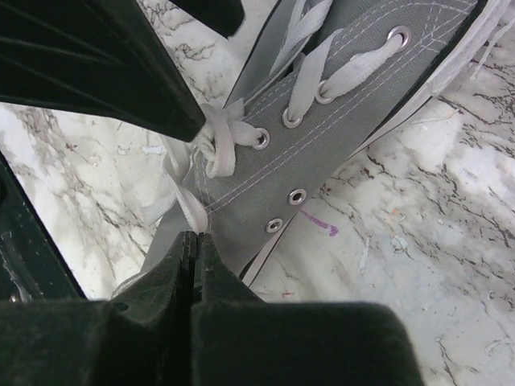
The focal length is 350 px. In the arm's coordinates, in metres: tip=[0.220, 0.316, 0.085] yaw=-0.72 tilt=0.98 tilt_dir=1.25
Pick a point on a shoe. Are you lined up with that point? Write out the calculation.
Shoe: pixel (352, 62)
Spot straight below the gripper: (261, 225)
Gap right in the picture: about 0.060 m
Gap up in the picture: about 0.070 m
Picture right, in the arm's axes = (cos(yaw), sin(yaw)) = (cos(-0.72), sin(-0.72)) = (0.752, -0.659)
Picture up, in the arm's axes = (-sin(yaw), cos(yaw)) = (0.659, 0.752)
Move = gap right * picture right + gap up * picture up = 0.060 * (0.752, -0.659) + 0.070 * (0.659, 0.752) = (0.091, 0.013) m
Target = tip + move = (0.220, 0.316) + (0.091, 0.013) = (0.311, 0.329) m
Distance to move = sqrt(0.091^2 + 0.013^2) = 0.092 m
Lined up (within 0.02 m)? 0.092 >= 0.02, so no
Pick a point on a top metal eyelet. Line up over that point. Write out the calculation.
Top metal eyelet: pixel (401, 30)
Spot straight below the gripper: (261, 225)
Gap right in the picture: about 0.076 m
Gap up in the picture: about 0.081 m
Picture right, in the arm's axes = (cos(yaw), sin(yaw)) = (cos(-0.72), sin(-0.72)) = (0.752, -0.659)
Picture up, in the arm's axes = (-sin(yaw), cos(yaw)) = (0.659, 0.752)
Move = gap right * picture right + gap up * picture up = 0.076 * (0.752, -0.659) + 0.081 * (0.659, 0.752) = (0.111, 0.011) m
Target = tip + move = (0.220, 0.316) + (0.111, 0.011) = (0.331, 0.327) m
Distance to move = sqrt(0.111^2 + 0.011^2) = 0.112 m
Lined up to begin with (within 0.02 m)? 0.112 >= 0.02, so no
